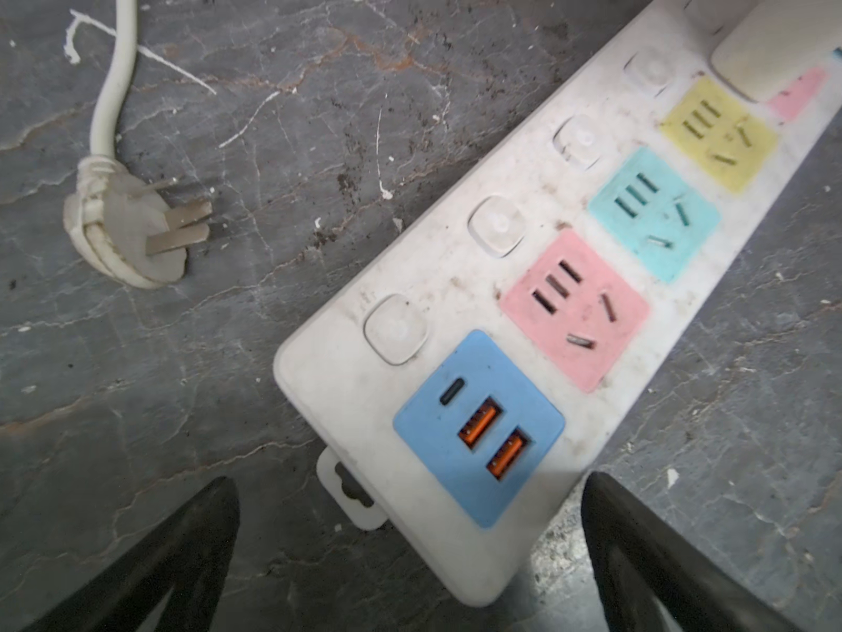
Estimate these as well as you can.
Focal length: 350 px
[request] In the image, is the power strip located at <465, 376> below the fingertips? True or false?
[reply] False.
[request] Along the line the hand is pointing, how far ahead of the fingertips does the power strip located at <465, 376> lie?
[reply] 14 mm or so.
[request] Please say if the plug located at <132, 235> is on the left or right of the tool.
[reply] My answer: left.
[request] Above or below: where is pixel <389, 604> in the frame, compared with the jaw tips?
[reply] Pixel <389, 604> appears below the jaw tips in the frame.
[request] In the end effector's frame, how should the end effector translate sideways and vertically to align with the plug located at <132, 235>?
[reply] It's 79 mm to the left and 57 mm up in the gripper's frame.
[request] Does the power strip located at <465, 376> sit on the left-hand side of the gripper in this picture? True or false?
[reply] false
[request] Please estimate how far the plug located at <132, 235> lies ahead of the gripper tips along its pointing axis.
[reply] About 38 mm.
